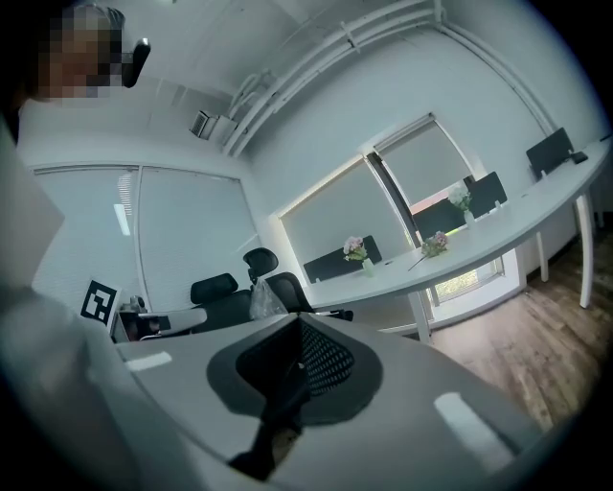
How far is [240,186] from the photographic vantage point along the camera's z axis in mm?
1710

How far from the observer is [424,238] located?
900 mm

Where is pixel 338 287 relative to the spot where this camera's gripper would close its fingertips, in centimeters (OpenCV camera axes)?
(25.8, 27.5, 90.4)

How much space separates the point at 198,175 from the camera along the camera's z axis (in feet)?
4.348

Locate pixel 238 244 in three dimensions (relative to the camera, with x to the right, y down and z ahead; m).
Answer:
(-0.673, 0.019, 1.417)

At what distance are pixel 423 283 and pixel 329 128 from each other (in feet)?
5.133

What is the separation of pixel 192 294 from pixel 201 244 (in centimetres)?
49.1

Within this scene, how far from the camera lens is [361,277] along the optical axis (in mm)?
994

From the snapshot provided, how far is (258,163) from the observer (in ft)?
6.185

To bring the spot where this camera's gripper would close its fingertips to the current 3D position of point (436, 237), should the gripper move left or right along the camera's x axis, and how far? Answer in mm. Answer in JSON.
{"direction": "right", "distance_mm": 719}

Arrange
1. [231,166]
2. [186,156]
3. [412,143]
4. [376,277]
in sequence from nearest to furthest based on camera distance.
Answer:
[376,277] → [412,143] → [186,156] → [231,166]

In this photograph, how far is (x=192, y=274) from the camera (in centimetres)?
99.0

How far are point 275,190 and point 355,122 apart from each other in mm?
1173

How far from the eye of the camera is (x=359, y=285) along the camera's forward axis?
0.839 m

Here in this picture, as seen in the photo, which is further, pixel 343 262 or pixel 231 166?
pixel 231 166

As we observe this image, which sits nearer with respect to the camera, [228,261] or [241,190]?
[228,261]

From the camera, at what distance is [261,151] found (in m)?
1.835

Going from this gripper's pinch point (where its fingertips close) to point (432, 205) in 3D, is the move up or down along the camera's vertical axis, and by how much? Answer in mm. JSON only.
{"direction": "up", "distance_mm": 317}

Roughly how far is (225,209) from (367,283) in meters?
1.519

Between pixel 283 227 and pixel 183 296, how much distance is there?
4.521 ft

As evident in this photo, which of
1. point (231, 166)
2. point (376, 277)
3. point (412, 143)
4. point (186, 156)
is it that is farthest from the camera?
point (231, 166)

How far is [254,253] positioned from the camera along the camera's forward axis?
0.911 meters

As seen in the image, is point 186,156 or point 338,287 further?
point 186,156

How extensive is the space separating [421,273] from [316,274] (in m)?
1.080

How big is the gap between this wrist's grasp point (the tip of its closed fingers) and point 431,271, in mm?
671

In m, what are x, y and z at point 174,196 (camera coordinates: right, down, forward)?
(-1.228, -0.438, 1.065)

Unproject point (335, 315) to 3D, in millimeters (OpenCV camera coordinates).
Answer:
(240, 554, 1017)
